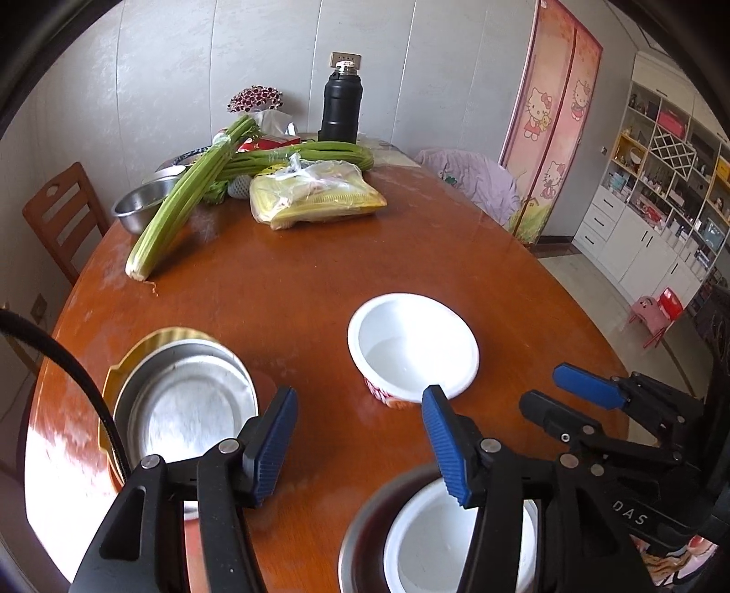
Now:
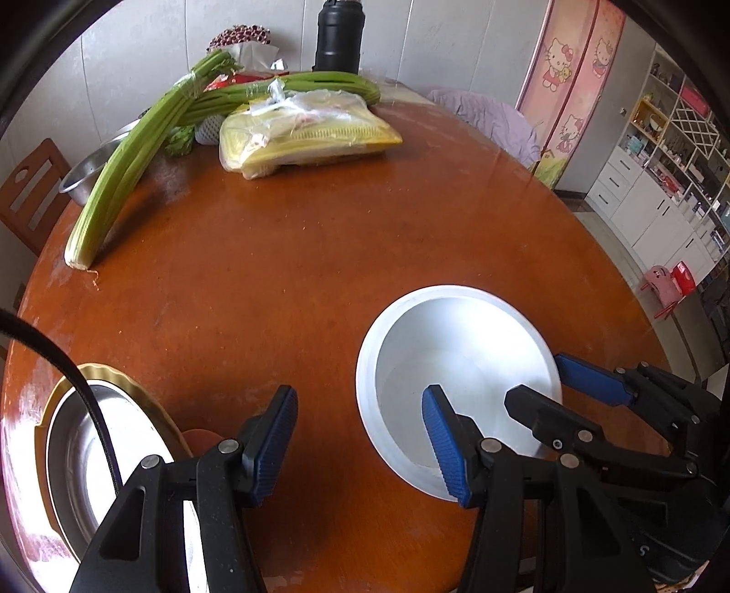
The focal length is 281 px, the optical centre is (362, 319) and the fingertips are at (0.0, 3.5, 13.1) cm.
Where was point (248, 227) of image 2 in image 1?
[276, 262]
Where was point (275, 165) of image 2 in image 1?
[294, 221]
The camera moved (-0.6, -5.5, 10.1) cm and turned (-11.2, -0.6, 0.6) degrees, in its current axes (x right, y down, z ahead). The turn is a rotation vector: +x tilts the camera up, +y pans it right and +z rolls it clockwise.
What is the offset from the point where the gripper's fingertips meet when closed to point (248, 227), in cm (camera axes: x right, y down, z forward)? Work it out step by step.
Same point in image 1: (276, 262)
Lens distortion: too large to triangulate
Depth ≈ 23.0 cm
Right of the camera ≈ -10.2 cm
Down from the camera ≈ -8.3 cm
From the fingertips = (right, down, depth) − fingertips = (-10.2, -8.3, 23.0) − (0.0, 3.5, 13.1) = (-10.2, -11.8, 9.9) cm
Between the fingers? no
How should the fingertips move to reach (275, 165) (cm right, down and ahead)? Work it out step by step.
Same point in image 1: (294, 221)
Lens distortion: too large to triangulate
Depth ≈ 26.5 cm
Right of the camera ≈ -9.5 cm
Down from the camera ≈ -16.9 cm
From the fingertips = (right, down, depth) − fingertips = (-9.5, -16.9, 26.5) − (0.0, 3.5, 13.1) = (-9.5, -20.4, 13.4) cm
Between the fingers? no
